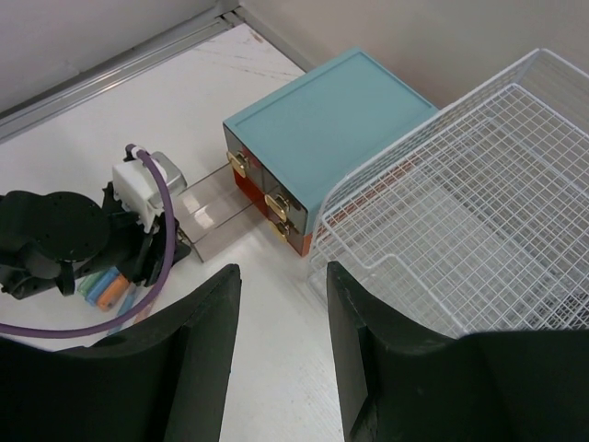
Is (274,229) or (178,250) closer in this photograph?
(178,250)

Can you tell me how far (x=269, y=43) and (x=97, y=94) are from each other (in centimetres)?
34.1

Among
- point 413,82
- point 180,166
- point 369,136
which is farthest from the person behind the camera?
point 180,166

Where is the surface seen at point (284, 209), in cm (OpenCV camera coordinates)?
(-1.3, -1.7, 42.9)

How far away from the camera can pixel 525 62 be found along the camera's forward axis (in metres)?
0.379

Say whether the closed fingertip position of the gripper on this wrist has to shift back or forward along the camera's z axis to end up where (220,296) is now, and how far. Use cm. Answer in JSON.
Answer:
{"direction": "back", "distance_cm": 4.3}

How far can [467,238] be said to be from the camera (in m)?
0.543

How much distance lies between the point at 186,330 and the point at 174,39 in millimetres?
812

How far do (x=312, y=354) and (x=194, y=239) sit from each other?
232 mm

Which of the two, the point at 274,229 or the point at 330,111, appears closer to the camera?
the point at 330,111

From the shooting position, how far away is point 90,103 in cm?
64.5

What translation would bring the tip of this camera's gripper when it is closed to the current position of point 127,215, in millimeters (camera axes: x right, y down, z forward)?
(-164, -28, 213)

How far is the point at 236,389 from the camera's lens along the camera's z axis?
0.446 meters

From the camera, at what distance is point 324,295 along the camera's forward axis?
0.504 meters

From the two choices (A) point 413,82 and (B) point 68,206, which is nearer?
(B) point 68,206

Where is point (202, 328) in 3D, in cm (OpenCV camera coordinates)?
(-2.2, 2.5, 8.7)

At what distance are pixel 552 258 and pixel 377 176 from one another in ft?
1.066

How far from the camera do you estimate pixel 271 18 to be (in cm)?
73.8

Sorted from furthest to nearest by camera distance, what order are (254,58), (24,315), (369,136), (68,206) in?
1. (254,58)
2. (24,315)
3. (369,136)
4. (68,206)

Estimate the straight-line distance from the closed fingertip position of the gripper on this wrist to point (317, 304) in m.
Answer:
0.362

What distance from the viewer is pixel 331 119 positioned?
455 mm

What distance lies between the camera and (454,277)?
0.517 m

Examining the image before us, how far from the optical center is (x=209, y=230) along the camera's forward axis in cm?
54.1

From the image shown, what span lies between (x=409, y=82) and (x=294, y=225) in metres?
0.296

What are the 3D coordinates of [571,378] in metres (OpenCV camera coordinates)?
(0.023, 0.013, 0.031)

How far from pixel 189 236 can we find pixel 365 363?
1.645 feet

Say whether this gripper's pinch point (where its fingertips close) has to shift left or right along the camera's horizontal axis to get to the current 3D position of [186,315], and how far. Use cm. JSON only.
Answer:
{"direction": "left", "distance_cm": 2.2}
